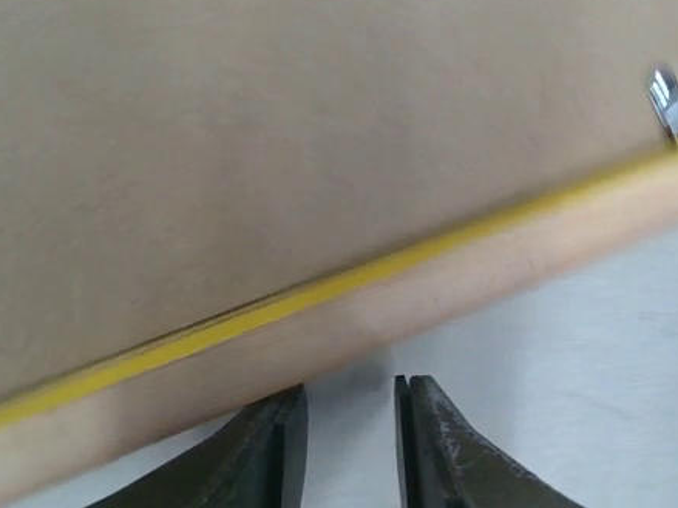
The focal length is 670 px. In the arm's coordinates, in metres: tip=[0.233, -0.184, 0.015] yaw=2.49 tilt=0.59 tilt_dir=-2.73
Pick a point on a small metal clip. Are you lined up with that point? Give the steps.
Small metal clip: pixel (671, 102)
Spot straight below the gripper: (343, 375)
Gap right in the picture ≈ 0.087 m
Gap up in the picture ≈ 0.061 m
Picture right, in the arm's axes = (cos(yaw), sin(yaw)) = (cos(2.49), sin(2.49)) = (-0.795, 0.606)
Picture up, in the arm's axes = (-sin(yaw), cos(yaw)) = (-0.606, -0.795)
Move = gap right * picture right + gap up * picture up = 0.087 * (-0.795, 0.606) + 0.061 * (-0.606, -0.795) = (-0.106, 0.004) m
Goal = tip + move = (0.233, -0.184) + (-0.106, 0.004) = (0.127, -0.180) m
Length of the move = sqrt((-0.106)^2 + 0.004^2) = 0.106 m
Lined up (within 0.02 m)? 0.106 >= 0.02, so no
